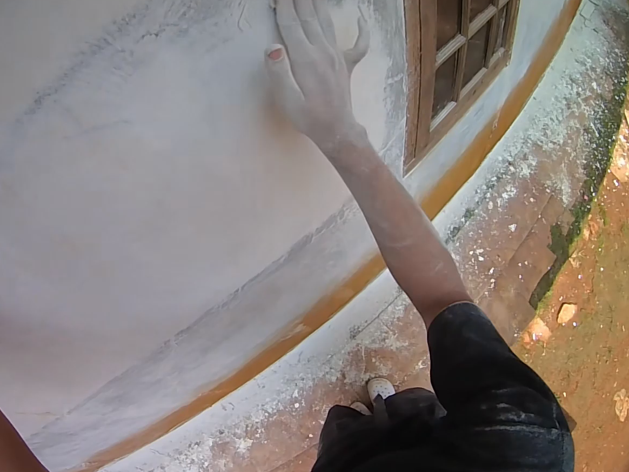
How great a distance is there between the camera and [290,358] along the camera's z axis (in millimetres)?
1508

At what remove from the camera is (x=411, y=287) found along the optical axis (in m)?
0.389

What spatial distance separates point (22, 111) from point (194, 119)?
0.540 feet

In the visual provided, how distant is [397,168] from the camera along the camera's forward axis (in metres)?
0.792

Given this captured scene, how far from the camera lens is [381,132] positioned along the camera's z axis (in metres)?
0.604

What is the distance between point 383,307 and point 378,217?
1241mm

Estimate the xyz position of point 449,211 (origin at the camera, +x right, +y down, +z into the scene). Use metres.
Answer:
(0.717, -0.118, 1.632)

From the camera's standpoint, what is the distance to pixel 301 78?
29.1 centimetres

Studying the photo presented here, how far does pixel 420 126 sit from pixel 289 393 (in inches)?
50.83

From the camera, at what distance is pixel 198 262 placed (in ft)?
1.523

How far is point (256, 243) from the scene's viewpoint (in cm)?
54.1

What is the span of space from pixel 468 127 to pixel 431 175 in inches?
9.41

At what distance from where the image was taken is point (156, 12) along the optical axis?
191 millimetres

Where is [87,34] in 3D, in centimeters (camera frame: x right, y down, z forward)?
(-15.4, -14.7, 16.2)

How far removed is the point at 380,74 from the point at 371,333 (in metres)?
1.257

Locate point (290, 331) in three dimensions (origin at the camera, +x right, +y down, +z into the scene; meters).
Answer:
(-0.081, 0.351, 1.194)

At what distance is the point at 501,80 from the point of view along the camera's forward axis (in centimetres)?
101.5
